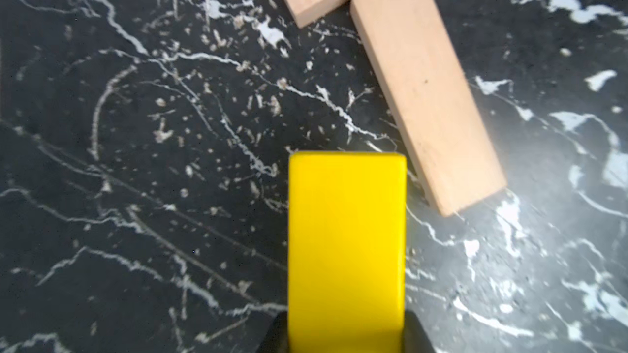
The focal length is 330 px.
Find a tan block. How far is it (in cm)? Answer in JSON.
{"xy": [428, 91], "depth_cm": 11.0}
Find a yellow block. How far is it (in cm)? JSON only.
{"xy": [346, 234], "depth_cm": 7.7}
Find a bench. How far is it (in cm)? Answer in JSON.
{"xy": [91, 161], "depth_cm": 11.9}
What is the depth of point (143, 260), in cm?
12.0
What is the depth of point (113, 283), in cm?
12.0
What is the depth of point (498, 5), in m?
0.12
